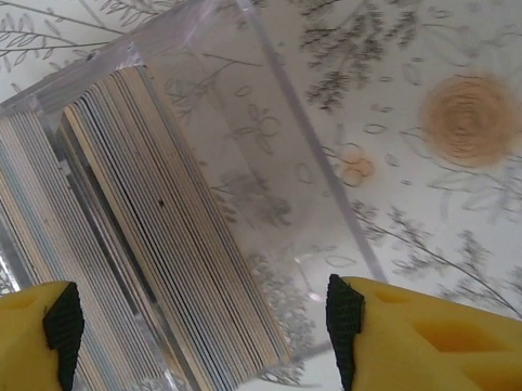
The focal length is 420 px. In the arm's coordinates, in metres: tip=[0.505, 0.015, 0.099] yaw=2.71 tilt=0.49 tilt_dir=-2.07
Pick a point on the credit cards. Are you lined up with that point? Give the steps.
Credit cards: pixel (164, 247)
Spot straight below the gripper: (202, 284)
Offset right in the image ≈ -0.009 m
Offset up in the image ≈ 0.009 m
Image right, in the arm's axes = (cos(yaw), sin(yaw)) = (cos(2.71), sin(2.71)) = (-0.908, 0.418)
Image up, in the arm's axes = (-sin(yaw), cos(yaw)) = (-0.418, -0.908)
Move = offset right · image right + offset up · image up = -0.009 · (-0.908, 0.418) + 0.009 · (-0.418, -0.908) = (0.004, -0.012) m
New position = tip + move = (0.505, 0.015) + (0.004, -0.012) = (0.509, 0.003) m
Distance to move = √(0.004² + (-0.012)²) = 0.013 m
Lined up (within 0.02 m)? 0.013 < 0.02, so yes
